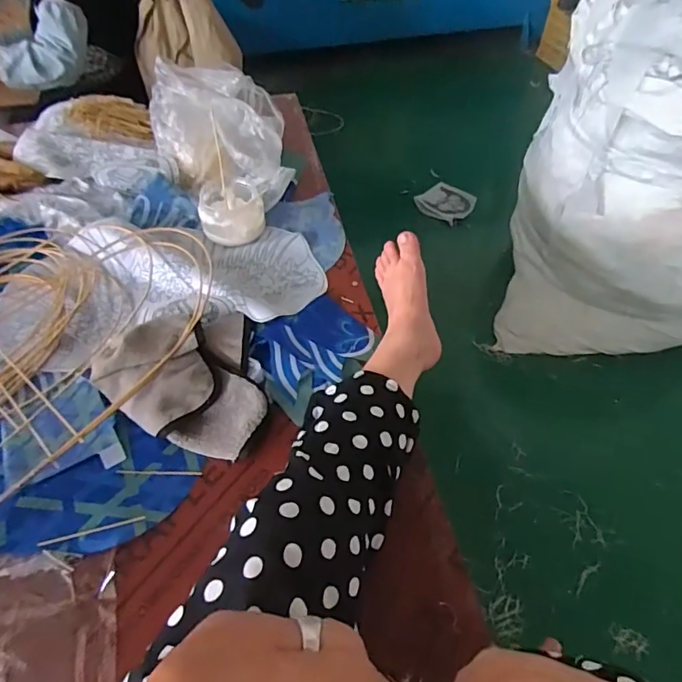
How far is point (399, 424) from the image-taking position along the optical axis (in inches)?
24.01

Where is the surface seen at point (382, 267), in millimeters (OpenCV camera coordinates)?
(63, -111, 759)

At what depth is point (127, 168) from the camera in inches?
36.34

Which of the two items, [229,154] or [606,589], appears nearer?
[229,154]

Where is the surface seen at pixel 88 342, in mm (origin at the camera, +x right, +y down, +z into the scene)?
(-387, 2, 773)

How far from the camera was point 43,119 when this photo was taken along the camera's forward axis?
1.096 metres

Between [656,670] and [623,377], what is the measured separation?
0.794 m

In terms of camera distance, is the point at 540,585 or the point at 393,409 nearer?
the point at 393,409

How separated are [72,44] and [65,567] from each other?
124.7cm

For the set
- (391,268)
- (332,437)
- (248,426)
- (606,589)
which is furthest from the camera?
(606,589)

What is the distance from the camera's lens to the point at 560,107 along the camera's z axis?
1308 millimetres

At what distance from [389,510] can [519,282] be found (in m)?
1.237

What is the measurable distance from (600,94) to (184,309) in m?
1.030

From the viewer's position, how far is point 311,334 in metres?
0.762

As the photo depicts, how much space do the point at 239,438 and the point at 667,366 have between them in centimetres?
149.5

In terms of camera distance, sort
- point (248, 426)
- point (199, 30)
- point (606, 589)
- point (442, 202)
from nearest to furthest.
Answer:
point (248, 426) → point (606, 589) → point (199, 30) → point (442, 202)

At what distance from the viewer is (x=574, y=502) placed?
1.280m

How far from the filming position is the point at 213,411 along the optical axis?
2.214ft

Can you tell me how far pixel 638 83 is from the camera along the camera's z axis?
3.398 ft

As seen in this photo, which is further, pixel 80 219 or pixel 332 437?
pixel 80 219

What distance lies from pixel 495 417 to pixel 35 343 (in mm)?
1672

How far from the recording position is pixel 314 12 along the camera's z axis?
2407 mm

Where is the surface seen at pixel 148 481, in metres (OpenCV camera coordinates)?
(-0.244, 0.178, 0.638)
